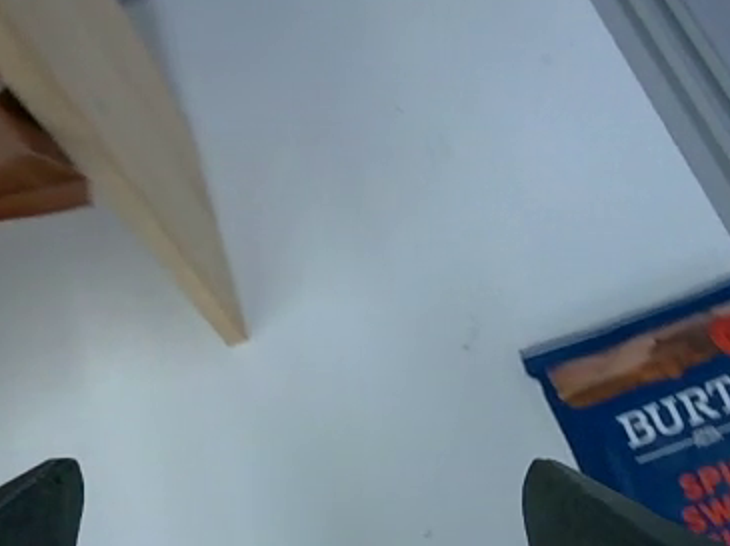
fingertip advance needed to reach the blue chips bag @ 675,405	7.5 in
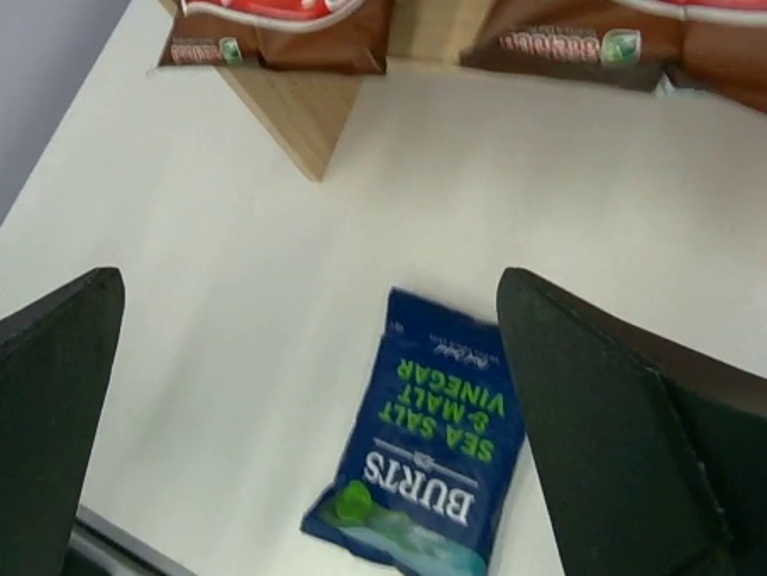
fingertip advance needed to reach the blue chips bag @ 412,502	2.0 in
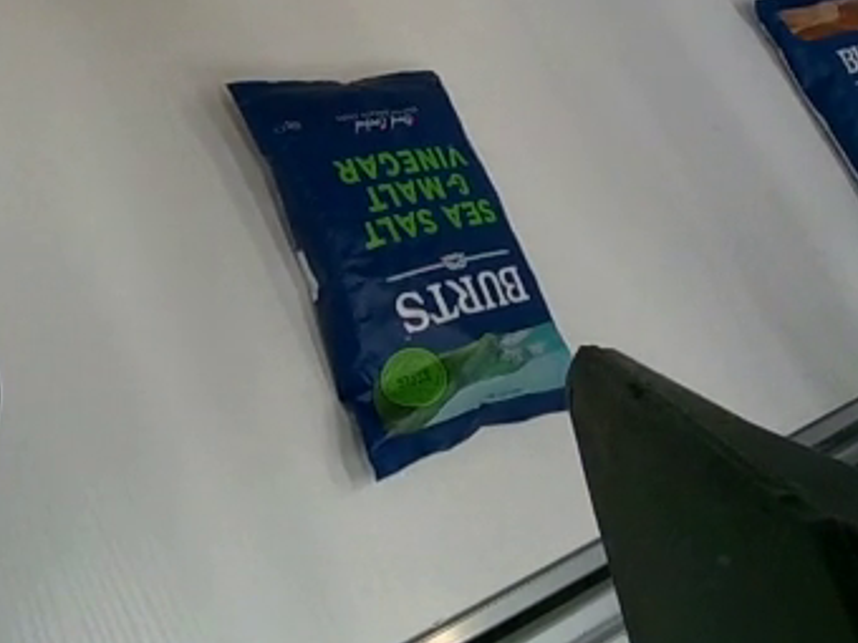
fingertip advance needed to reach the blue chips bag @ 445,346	6.8 in
